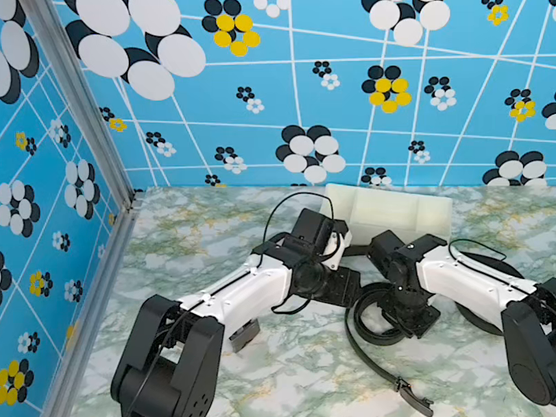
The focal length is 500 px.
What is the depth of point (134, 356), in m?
0.526
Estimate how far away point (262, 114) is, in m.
1.088
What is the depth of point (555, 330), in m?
0.627
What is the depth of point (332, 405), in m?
0.902
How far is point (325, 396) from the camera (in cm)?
91.4
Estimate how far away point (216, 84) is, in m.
1.047
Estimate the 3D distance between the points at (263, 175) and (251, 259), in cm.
59.0
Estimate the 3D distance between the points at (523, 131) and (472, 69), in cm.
21.2
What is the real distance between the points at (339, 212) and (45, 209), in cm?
59.3
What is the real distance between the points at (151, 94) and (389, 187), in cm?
58.1
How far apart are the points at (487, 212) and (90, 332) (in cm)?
91.0
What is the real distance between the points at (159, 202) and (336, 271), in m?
0.576
